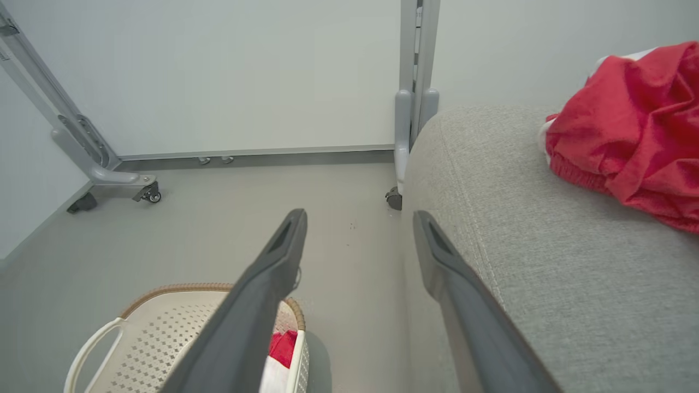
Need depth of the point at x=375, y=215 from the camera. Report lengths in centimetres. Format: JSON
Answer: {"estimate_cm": 68}
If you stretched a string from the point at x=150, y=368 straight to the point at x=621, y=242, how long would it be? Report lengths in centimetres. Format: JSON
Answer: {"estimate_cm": 62}
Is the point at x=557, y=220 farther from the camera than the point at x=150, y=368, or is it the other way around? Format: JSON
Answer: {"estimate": "point at x=150, y=368"}
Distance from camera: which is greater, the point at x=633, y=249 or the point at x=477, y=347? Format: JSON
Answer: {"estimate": "point at x=633, y=249"}
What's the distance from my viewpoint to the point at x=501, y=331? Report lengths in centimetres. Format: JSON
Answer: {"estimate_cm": 6}
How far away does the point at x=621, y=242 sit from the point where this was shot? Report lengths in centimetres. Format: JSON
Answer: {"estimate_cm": 18}
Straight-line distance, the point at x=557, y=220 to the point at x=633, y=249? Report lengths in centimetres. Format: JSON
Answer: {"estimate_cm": 5}
